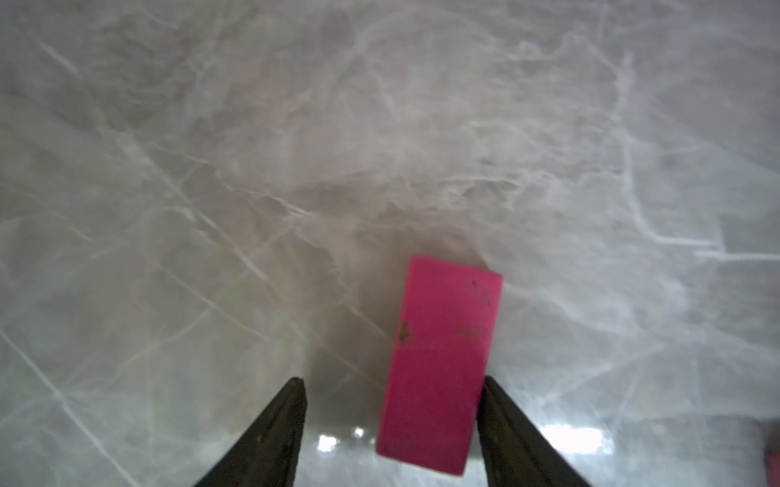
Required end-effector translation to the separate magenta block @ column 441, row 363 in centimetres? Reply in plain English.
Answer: Should be 1.6 cm to the right, 1.9 cm up and 0.3 cm back.
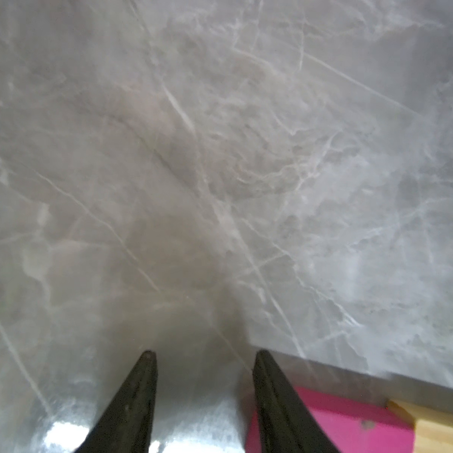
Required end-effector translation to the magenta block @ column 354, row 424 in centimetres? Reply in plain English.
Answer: Should be 5.6 cm to the right, 1.7 cm down and 0.9 cm back.
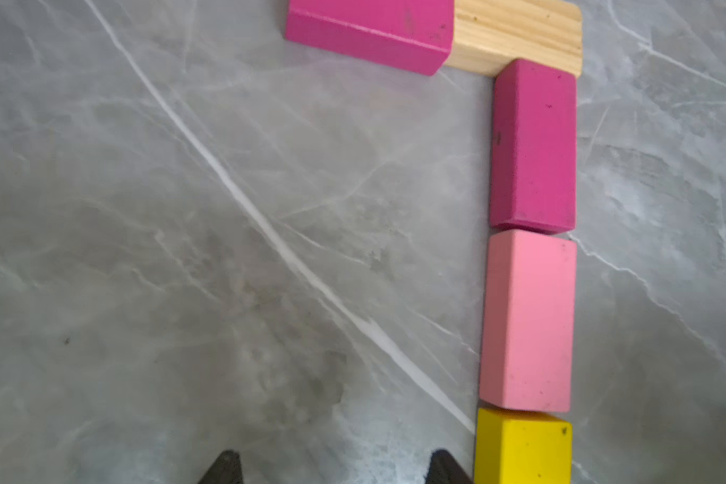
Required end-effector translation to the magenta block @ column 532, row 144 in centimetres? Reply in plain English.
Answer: Should be 7.6 cm to the right, 6.7 cm up and 7.9 cm forward.
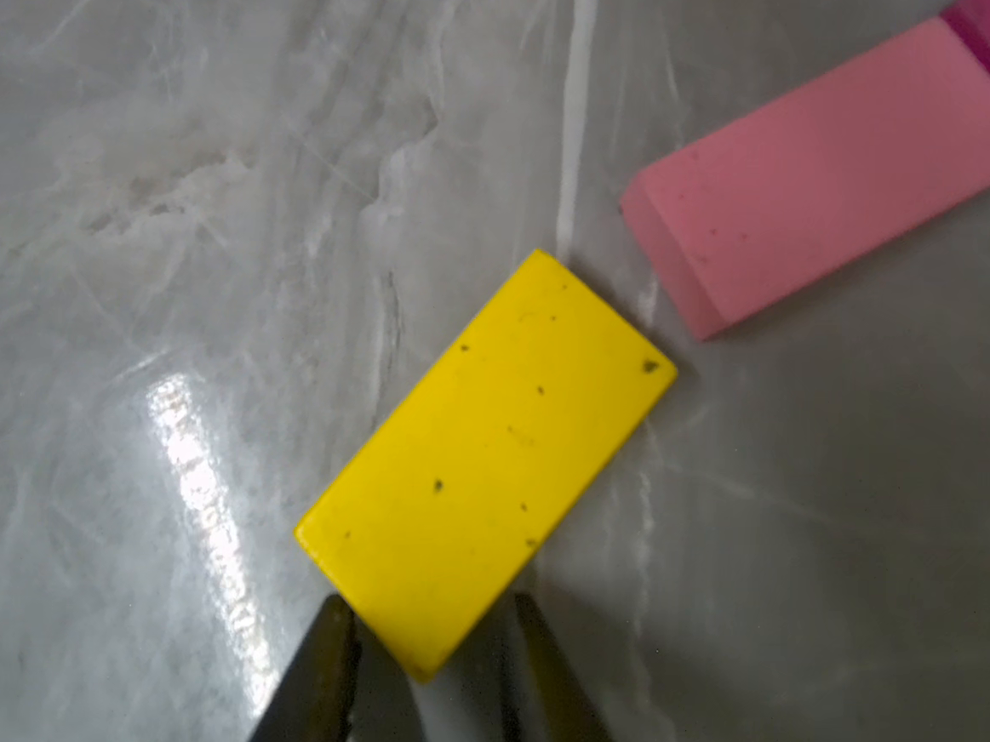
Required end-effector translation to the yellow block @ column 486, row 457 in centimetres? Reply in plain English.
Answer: Should be 0.9 cm to the right, 2.3 cm up and 1.3 cm forward.
